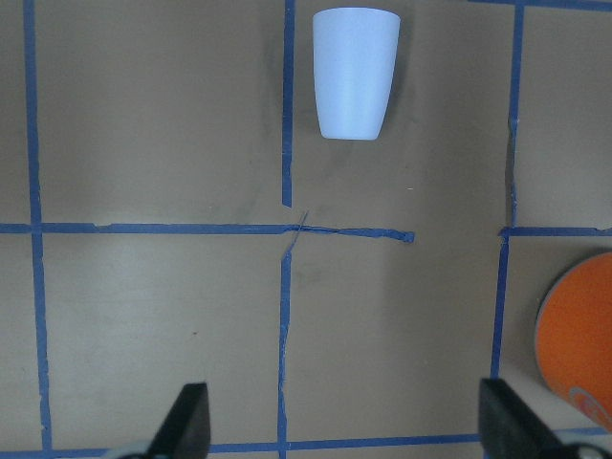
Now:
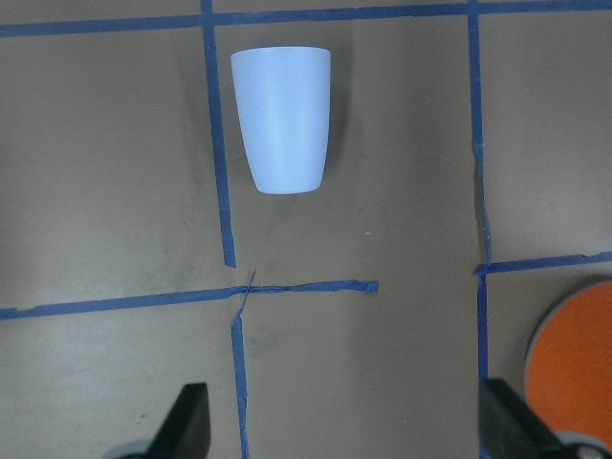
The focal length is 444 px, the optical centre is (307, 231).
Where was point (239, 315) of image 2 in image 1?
[290, 250]
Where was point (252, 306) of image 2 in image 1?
[302, 243]
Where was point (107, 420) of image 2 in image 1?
[162, 334]
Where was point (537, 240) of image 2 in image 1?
[557, 211]
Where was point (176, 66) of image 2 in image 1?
[259, 22]
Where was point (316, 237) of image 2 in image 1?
[365, 187]
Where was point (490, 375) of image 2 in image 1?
[505, 327]
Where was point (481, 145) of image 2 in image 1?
[516, 121]
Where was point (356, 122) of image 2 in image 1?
[409, 89]
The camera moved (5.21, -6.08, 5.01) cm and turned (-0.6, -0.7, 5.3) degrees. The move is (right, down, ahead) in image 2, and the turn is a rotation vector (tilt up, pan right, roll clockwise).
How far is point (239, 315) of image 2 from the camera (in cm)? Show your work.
In image 1: (290, 250)
Lens distortion: small
With the camera's turn undone = (290, 250) rotated by (0.6, 0.7, -5.3) degrees = (297, 247)
Parallax in y = 247 - 315 = -68 px
Pixels from centre = 247 - 231 = 16 px
Depth = (focal length × move down - pixels from centre × move ahead) / parallax = (444 × (-6.08) - 16 × 5.01) / (-68) = (-2699.52 - 80.16) / (-68) = -2779.68 / (-68) = 40.9 cm
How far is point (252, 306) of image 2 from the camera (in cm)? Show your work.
In image 1: (302, 243)
Lens distortion: small
With the camera's turn undone = (302, 243) rotated by (0.6, 0.7, -5.3) degrees = (308, 239)
Parallax in y = 239 - 306 = -67 px
Pixels from centre = 239 - 231 = 8 px
Depth = (focal length × move down - pixels from centre × move ahead) / parallax = (444 × (-6.08) - 8 × 5.01) / (-67) = (-2699.52 - 40.08) / (-67) = -2739.6 / (-67) = 40.9 cm
